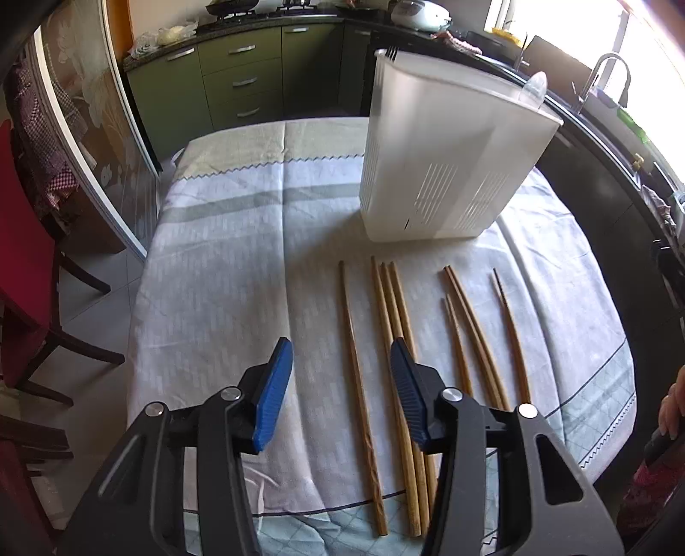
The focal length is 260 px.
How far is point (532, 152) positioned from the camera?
0.474ft

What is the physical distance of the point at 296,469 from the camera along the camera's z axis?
14.6 cm

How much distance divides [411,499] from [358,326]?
0.471ft

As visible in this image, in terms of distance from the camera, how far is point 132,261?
99.5cm

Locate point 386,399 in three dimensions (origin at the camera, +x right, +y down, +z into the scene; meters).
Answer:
(0.033, 0.086, 0.176)

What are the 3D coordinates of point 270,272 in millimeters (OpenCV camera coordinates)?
(-59, -7, 218)

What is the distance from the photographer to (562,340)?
203 millimetres

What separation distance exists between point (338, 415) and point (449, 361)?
0.10 m

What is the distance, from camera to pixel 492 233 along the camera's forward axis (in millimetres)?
261

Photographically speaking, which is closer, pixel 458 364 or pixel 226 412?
pixel 226 412

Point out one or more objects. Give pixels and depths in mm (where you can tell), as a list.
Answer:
- spoon [535,88]
- white plastic utensil holder [450,163]: 157 mm
- red chair [22,278]
- pale tablecloth [223,265]: 218 mm

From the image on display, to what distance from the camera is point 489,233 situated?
0.855 feet

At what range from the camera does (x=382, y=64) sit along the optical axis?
11.8 cm

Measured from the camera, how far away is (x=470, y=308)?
210mm

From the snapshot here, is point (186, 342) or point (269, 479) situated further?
point (186, 342)

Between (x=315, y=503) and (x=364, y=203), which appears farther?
(x=364, y=203)

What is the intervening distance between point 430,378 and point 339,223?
188 millimetres

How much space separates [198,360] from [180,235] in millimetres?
132
